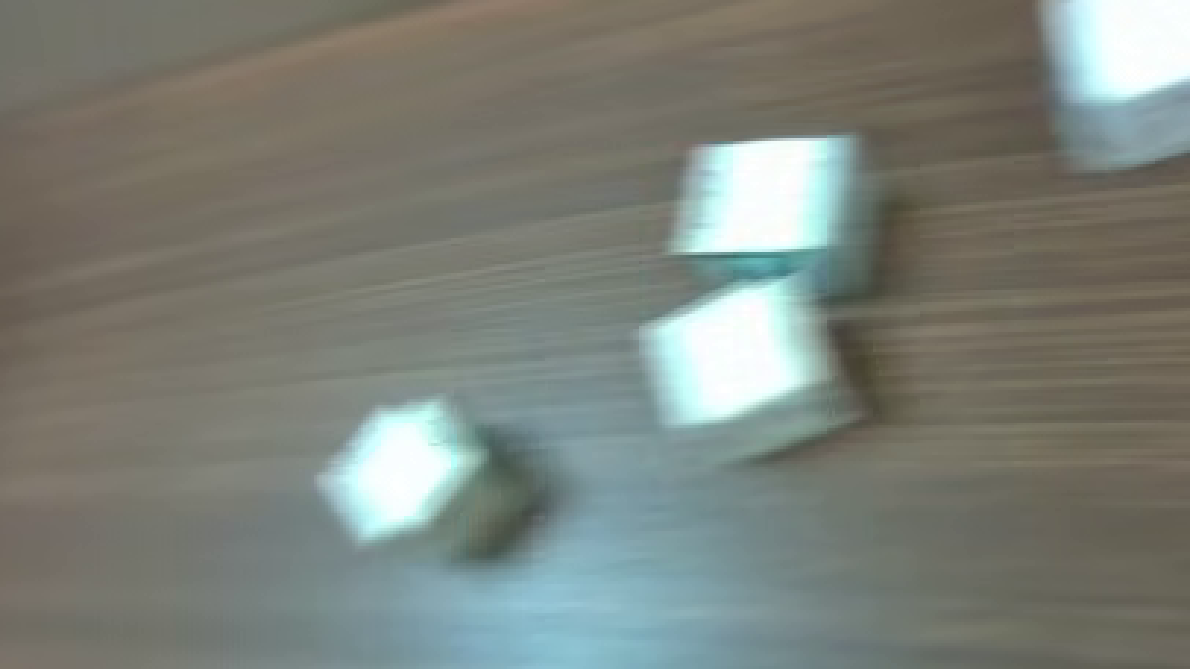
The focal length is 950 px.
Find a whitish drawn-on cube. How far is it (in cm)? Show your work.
Position in the image: (778, 206)
Endpoints: (769, 278), (787, 139)
Size in pixels = √((787 - 769)² + (278 - 139)²) = 140 px
Actual size ≈ 3.5 cm
Depth = focal length · actual size / size in pixels = 950 · 3.5 / 140 = 23.8 cm
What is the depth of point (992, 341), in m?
0.227
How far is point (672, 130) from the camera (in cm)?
28.6
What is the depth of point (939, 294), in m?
0.235
